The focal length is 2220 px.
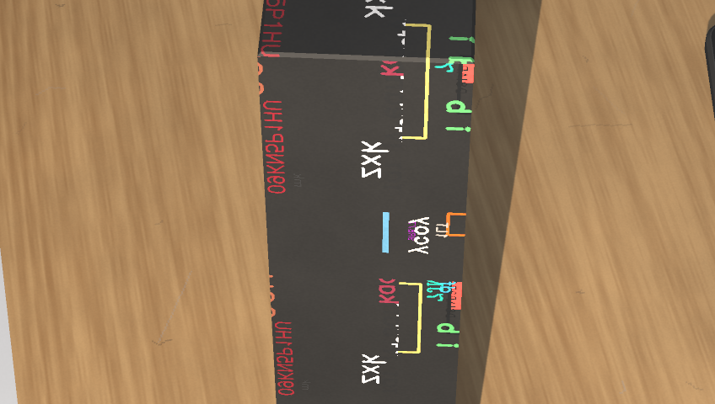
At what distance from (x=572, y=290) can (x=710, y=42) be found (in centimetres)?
13.8

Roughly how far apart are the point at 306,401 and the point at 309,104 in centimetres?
12.6

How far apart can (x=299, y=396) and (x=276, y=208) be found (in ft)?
0.274

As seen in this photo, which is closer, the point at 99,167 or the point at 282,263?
the point at 282,263

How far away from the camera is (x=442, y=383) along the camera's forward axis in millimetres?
621

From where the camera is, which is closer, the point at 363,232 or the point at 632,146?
the point at 363,232

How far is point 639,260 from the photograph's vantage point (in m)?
0.850

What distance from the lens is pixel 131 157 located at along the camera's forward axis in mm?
884

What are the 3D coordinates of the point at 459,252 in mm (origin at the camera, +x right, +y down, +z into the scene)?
(27, 13, 575)

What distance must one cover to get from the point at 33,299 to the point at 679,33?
11.50 inches

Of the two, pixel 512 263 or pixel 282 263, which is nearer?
pixel 282 263

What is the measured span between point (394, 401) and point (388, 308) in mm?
44

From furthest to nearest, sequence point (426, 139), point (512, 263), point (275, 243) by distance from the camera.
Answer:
point (512, 263) → point (275, 243) → point (426, 139)

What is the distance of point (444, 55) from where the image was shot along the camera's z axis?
521 mm

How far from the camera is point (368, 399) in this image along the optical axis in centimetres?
62.9

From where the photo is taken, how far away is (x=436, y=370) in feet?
2.022

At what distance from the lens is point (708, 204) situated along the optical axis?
86.8cm

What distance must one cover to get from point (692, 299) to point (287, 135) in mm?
332

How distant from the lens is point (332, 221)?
22.37 inches

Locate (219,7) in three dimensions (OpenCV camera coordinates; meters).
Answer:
(-0.058, -0.082, 0.937)

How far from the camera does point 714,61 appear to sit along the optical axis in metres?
0.906

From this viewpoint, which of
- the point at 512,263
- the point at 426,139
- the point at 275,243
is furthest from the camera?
the point at 512,263

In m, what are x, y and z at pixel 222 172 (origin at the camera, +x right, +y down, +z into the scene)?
(-0.054, -0.012, 0.879)
